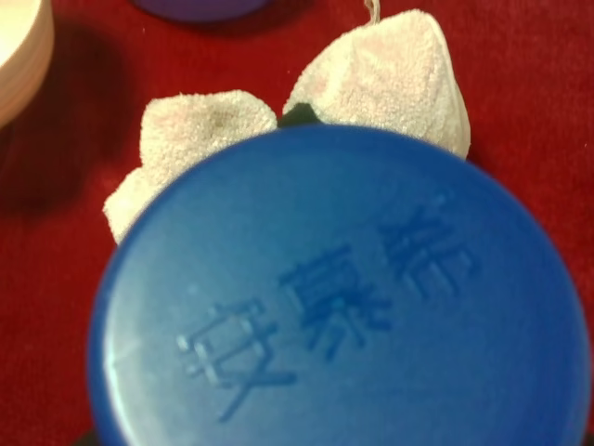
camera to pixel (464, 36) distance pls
Somewhere near 0.368 m.

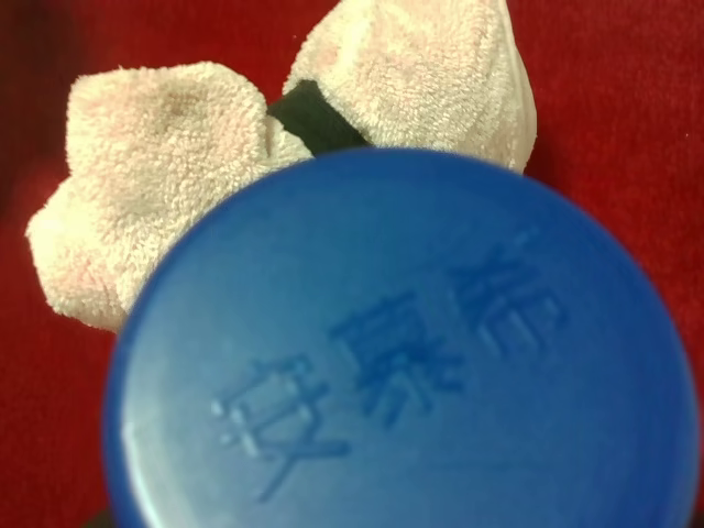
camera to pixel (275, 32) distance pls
Somewhere near 0.310 m.

